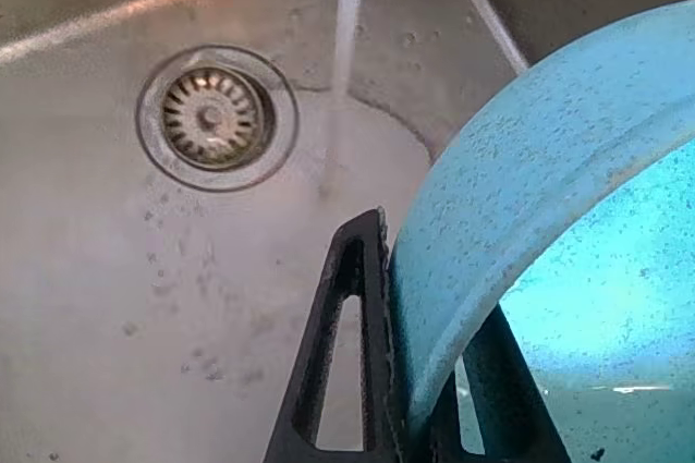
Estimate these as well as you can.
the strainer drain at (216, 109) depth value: 20.7 inches.
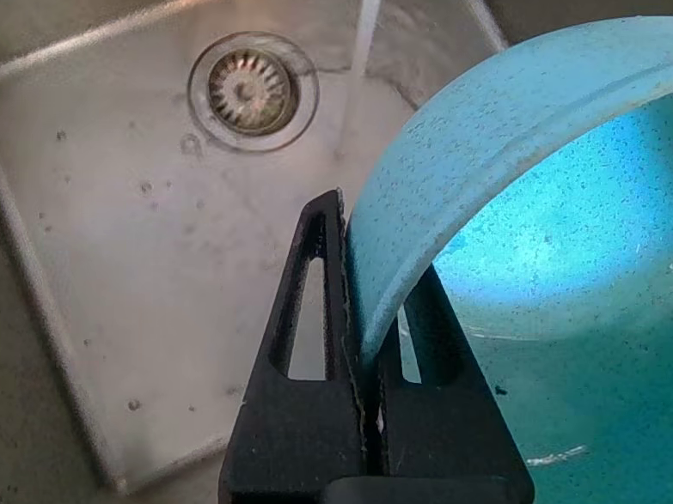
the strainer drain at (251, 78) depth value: 20.2 inches.
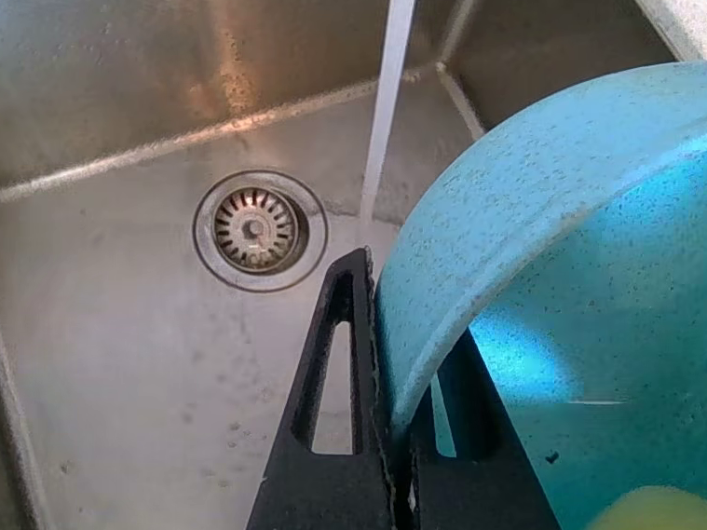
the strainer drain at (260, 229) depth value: 21.1 inches.
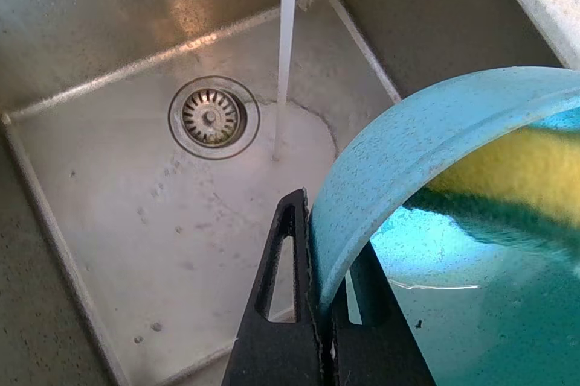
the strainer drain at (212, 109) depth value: 20.3 inches.
